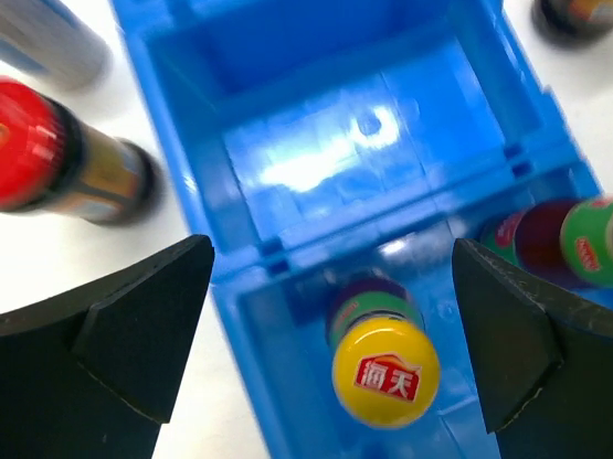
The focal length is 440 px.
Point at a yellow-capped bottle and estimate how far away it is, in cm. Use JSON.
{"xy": [387, 364], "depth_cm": 13.3}
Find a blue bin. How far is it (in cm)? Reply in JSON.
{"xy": [351, 111], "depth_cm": 34.4}
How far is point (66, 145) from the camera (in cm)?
22.0
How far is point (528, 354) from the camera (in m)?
0.086
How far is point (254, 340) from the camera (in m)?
0.219
